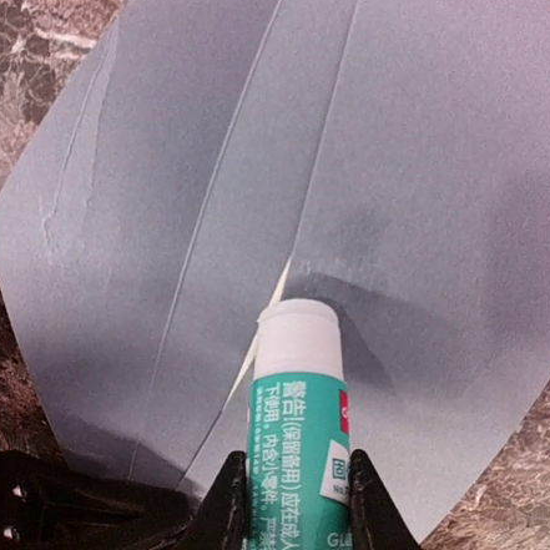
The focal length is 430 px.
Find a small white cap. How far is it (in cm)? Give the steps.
Position in the image: (299, 331)
Edges: (259, 338), (340, 340)
Size in pixels = √((340 - 259)² + (340 - 338)²) = 81 px
Physical size ≈ 1.9 cm
Depth = focal length × physical size / size in pixels = 430 × 1.9 / 81 = 10.1 cm
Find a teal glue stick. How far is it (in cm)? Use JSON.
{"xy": [299, 394], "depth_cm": 8.6}
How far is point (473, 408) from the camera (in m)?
0.113
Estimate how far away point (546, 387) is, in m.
0.110
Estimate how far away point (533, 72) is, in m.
0.091
